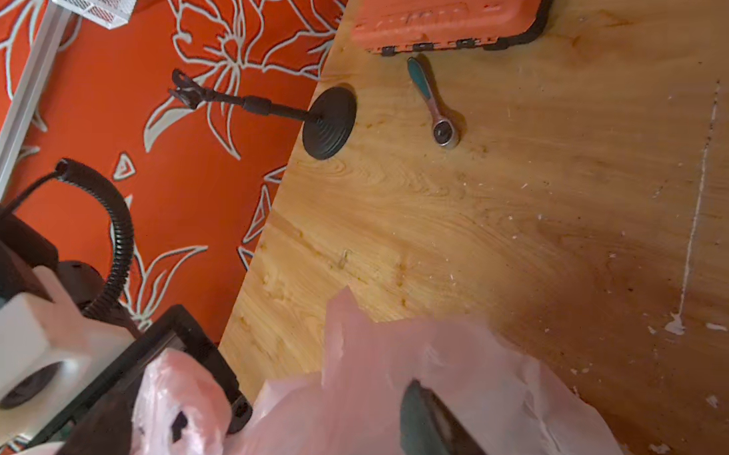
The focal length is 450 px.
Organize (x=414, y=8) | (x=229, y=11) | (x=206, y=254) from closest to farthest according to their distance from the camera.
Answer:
1. (x=414, y=8)
2. (x=229, y=11)
3. (x=206, y=254)

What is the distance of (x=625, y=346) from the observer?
0.394 metres

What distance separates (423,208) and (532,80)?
0.171 meters

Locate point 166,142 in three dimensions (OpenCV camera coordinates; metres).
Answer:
(-0.332, -0.131, 0.689)

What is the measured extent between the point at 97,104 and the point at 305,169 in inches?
13.60

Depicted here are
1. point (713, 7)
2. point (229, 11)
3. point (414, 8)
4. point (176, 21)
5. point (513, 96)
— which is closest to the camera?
point (713, 7)

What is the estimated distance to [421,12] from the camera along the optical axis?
1.790ft

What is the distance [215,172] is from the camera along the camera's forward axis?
76.2 centimetres

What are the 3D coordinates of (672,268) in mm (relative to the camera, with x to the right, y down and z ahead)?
(215, 23, 386)

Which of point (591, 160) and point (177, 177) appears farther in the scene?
point (177, 177)

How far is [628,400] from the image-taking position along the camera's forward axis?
387 mm

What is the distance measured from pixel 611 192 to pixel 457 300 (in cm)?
16.4

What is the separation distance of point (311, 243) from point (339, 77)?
0.870 ft

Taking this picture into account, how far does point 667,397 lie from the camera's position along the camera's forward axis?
37.3 centimetres

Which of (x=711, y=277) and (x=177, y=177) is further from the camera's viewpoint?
(x=177, y=177)

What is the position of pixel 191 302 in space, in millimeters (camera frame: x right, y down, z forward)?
(-323, 129, 806)

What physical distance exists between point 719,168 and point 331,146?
0.441 metres

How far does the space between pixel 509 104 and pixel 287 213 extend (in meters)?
0.386

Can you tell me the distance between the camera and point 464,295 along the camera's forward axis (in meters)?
0.493

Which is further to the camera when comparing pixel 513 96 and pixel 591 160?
pixel 513 96

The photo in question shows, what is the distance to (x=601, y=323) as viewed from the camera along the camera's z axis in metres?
0.408

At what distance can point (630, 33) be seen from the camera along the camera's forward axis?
43.8 cm

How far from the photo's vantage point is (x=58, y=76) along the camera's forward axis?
1.832 ft
